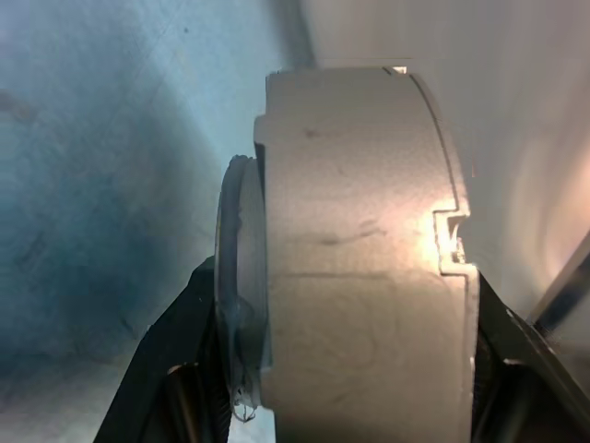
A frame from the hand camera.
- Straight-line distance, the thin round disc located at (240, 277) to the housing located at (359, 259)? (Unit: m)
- About 0.024 meters.
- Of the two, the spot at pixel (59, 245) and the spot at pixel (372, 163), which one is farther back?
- The spot at pixel (59, 245).
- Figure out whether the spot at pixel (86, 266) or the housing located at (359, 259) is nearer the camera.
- The housing located at (359, 259).
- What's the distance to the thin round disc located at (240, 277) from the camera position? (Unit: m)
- About 0.069 meters.
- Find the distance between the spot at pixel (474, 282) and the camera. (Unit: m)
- About 0.060 meters.
